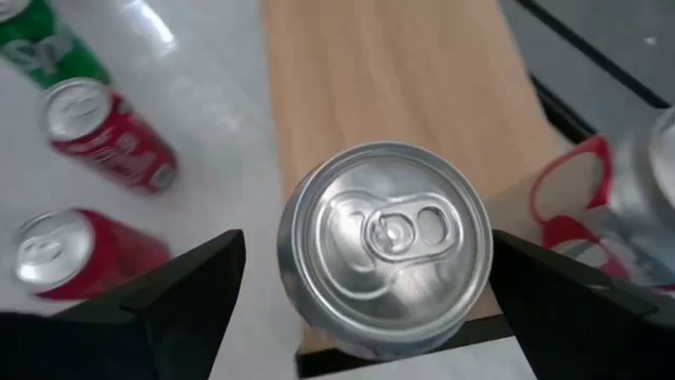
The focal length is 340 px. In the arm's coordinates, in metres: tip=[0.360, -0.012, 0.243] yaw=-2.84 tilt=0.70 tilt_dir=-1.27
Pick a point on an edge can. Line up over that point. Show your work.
Edge can: pixel (384, 248)
Spot straight below the gripper: (370, 247)
Offset right in the image ≈ 0.002 m
Offset up in the image ≈ -0.004 m
Image right, in the arm's axes = (cos(yaw), sin(yaw)) = (cos(-2.84), sin(-2.84)) = (-0.955, -0.297)
Image up, in the arm's axes = (-sin(yaw), cos(yaw)) = (0.297, -0.955)
Move = offset right × image right + offset up × image up = 0.002 × (-0.955, -0.297) + (-0.004) × (0.297, -0.955) = (-0.003, 0.003) m
New position = tip + move = (0.360, -0.012) + (-0.003, 0.003) = (0.357, -0.009) m
Distance to move = √((-0.003)² + 0.003²) = 0.004 m
Lined up already (within 0.02 m)? 0.004 < 0.02, so yes
